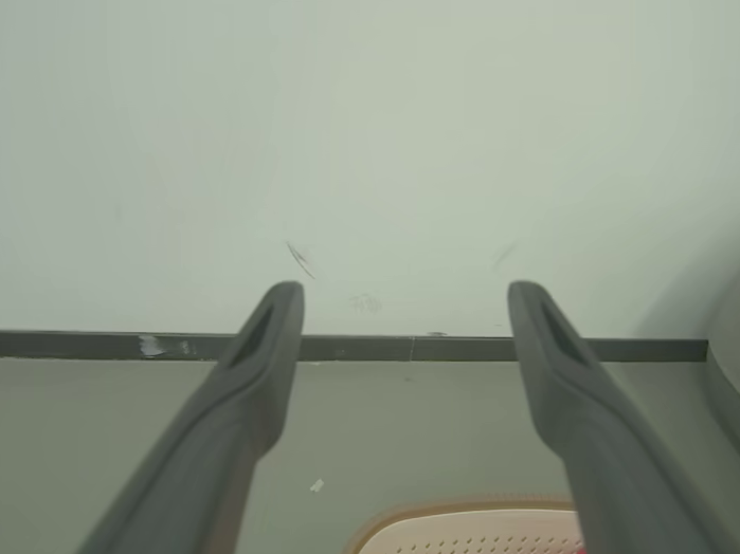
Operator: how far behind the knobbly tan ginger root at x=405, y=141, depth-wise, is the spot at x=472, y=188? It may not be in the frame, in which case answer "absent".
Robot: absent
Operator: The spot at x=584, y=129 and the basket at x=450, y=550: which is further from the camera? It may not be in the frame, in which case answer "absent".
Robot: The spot at x=584, y=129
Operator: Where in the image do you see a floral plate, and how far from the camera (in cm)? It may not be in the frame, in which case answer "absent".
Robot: absent
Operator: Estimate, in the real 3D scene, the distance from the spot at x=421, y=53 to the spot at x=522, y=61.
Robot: Approx. 10.2 centimeters
